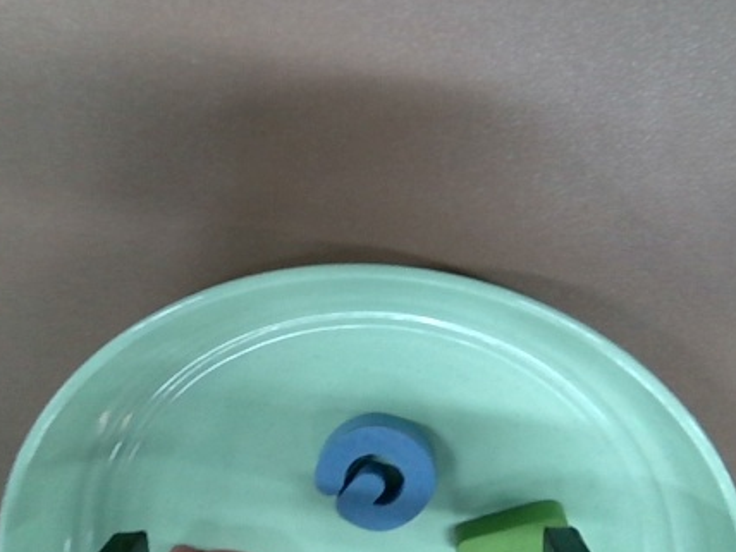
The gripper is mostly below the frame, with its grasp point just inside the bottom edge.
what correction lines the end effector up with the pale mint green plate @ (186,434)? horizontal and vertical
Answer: 4.5cm to the left / 2.0cm up
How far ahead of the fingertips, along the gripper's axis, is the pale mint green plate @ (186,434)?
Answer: about 2.3cm
